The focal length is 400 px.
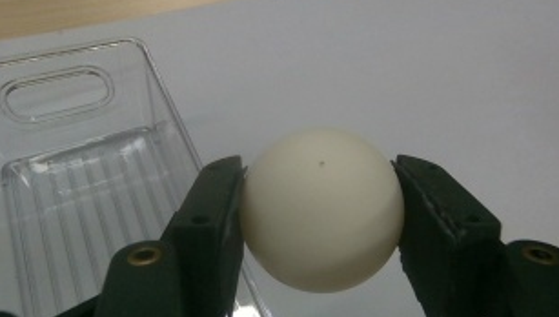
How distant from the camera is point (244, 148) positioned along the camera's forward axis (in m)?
0.27

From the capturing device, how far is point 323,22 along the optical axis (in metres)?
0.36

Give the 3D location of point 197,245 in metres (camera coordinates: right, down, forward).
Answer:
(-0.015, 0.016, 0.073)

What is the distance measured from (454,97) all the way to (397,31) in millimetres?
86

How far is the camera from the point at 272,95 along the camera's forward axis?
299mm

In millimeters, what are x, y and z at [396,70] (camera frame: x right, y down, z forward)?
(101, -76, 341)

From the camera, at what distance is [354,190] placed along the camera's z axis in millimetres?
69

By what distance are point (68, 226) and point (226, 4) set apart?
0.759ft

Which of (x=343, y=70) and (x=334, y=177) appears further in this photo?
(x=343, y=70)

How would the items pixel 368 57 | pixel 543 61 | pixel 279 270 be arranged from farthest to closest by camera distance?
pixel 543 61
pixel 368 57
pixel 279 270

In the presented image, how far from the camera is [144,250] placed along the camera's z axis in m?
0.07

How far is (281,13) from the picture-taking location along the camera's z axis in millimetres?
357

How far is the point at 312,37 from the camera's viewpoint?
34.6 cm

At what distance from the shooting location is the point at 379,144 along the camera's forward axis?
0.951ft

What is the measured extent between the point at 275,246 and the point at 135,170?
0.18 meters

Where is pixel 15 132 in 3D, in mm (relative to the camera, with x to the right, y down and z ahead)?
(-151, -15, 223)

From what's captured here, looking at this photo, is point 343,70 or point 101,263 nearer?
point 101,263

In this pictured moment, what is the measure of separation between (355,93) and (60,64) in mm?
207

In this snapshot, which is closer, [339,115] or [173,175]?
[173,175]

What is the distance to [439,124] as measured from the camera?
31.2 centimetres

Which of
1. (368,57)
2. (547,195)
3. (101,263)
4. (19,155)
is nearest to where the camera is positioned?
(101,263)

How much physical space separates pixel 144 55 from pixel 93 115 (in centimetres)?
6.1

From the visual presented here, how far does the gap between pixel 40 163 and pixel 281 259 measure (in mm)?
212
